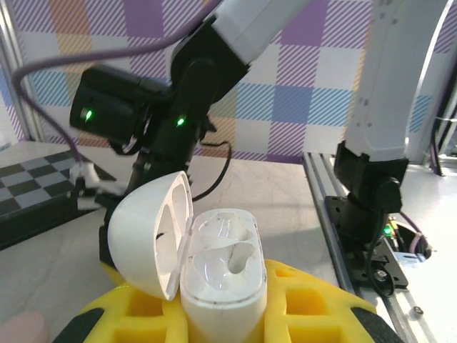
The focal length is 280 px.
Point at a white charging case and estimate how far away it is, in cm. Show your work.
Pixel: (223, 286)
Edge pixels: (127, 196), (264, 309)
Span in pixels = sqrt((264 - 127)^2 + (309 - 196)^2) = 178 px
Actual span ≈ 4.0 cm
Distance from the camera = focal length * actual span / span in pixels = 280 * 4.0 / 178 = 6.3 cm
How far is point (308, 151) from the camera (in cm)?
72.1
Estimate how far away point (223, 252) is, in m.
0.069
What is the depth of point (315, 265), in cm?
38.2
